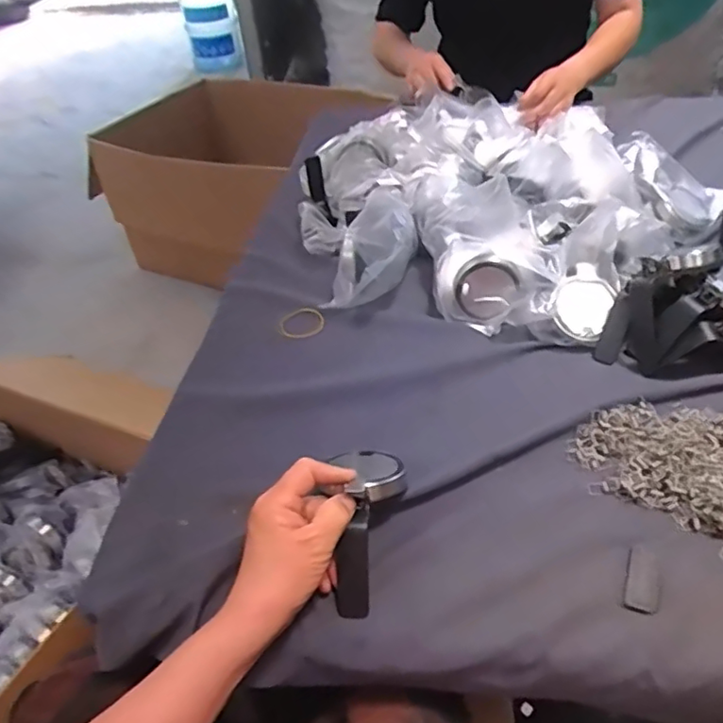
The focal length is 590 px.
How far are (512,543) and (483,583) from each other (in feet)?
0.140

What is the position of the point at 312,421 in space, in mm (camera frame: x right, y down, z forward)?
(-46, 57, 561)

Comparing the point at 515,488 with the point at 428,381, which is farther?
the point at 428,381

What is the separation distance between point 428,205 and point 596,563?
443mm

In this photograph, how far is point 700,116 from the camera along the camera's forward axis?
0.989 meters

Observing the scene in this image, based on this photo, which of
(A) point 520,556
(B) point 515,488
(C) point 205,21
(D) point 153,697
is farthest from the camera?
(C) point 205,21

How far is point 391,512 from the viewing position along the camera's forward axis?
47.7 cm

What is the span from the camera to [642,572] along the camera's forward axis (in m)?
0.427

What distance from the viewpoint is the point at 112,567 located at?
46.4cm

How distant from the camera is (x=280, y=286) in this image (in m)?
0.712

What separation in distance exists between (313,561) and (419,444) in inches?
6.56

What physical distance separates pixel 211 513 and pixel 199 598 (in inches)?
3.18

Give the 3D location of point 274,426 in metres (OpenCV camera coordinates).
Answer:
(-0.083, 0.062, 0.563)

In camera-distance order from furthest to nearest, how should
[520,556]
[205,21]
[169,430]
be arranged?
1. [205,21]
2. [169,430]
3. [520,556]

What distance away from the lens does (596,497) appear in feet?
1.573

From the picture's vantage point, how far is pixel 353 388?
579 mm

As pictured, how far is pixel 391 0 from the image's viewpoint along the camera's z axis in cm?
117.2

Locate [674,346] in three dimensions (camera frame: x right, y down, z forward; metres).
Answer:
(0.292, -0.014, 0.551)

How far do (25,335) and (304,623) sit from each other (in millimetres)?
1391

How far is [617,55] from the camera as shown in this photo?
1055mm

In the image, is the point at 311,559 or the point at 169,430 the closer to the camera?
the point at 311,559

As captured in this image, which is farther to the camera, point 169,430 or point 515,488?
point 169,430

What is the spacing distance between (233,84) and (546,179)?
38.26 inches
